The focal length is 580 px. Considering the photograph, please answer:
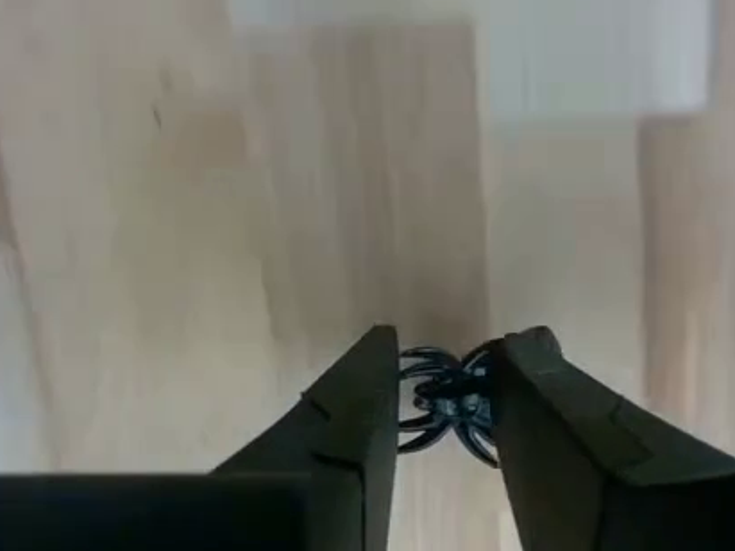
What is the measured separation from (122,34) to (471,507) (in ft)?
0.380

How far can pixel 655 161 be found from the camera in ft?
0.355

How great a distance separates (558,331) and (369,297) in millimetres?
39

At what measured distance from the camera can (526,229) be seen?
112 mm

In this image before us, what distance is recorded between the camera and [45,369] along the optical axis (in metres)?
0.119

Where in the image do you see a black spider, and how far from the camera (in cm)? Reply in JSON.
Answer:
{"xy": [444, 408], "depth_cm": 11.4}

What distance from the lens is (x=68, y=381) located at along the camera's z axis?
0.119 metres

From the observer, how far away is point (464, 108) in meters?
0.106

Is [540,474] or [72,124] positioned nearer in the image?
[540,474]

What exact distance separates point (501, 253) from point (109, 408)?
0.084 meters

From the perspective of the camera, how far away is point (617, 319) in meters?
0.116

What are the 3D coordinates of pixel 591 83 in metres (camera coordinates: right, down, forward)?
(0.042, -0.036, 0.105)

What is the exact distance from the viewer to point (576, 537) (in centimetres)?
6.9

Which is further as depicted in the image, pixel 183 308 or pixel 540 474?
pixel 183 308

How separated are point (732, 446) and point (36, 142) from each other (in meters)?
0.154

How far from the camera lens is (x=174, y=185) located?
0.110 metres

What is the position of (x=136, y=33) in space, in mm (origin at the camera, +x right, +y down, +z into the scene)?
(-41, -43, 103)
